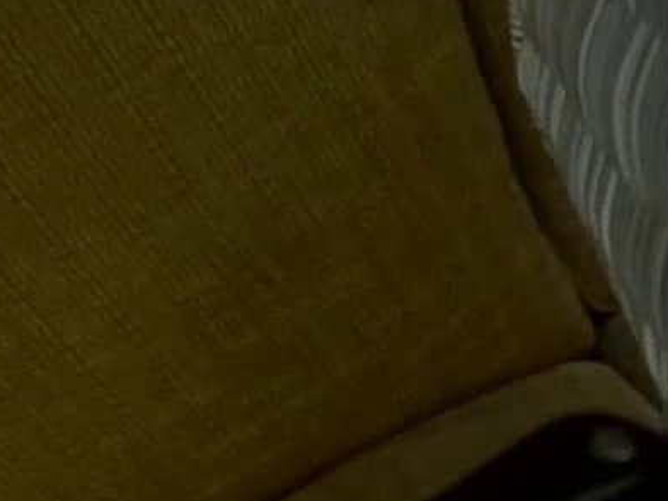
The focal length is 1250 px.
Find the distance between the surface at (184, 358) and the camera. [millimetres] 521 mm
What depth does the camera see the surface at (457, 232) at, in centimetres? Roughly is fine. 54 cm
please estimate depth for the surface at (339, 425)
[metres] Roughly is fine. 0.57 m
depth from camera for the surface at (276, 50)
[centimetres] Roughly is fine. 47 cm
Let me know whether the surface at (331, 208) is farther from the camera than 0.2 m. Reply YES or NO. YES
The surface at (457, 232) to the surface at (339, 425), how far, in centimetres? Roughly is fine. 10 cm
